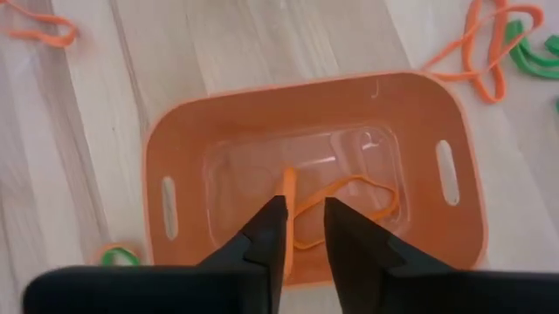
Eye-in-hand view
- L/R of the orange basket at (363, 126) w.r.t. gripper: right
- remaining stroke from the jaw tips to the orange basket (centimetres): 8.9
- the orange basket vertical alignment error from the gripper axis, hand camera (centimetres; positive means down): -0.9
